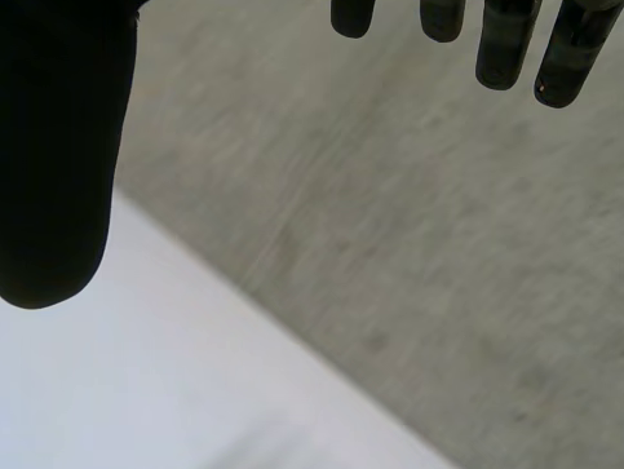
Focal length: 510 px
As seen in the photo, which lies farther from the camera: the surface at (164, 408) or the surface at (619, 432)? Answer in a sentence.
Checking the surface at (164, 408) against the surface at (619, 432), the farther from the camera turns out to be the surface at (619, 432).
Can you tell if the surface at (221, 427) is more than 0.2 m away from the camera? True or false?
true
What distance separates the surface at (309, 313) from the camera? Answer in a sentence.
The camera is separated from the surface at (309, 313) by 0.726 m.
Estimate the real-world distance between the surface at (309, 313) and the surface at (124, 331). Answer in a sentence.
The direct distance between the surface at (309, 313) and the surface at (124, 331) works out to 0.260 m.
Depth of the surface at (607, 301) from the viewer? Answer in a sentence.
From where the picture was taken, the surface at (607, 301) is about 0.585 m away.
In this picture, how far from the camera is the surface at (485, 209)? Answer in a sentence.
From the look of it, the surface at (485, 209) is 0.632 m from the camera.
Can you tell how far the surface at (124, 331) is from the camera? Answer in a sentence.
The z-distance from the camera to the surface at (124, 331) is 0.559 m.
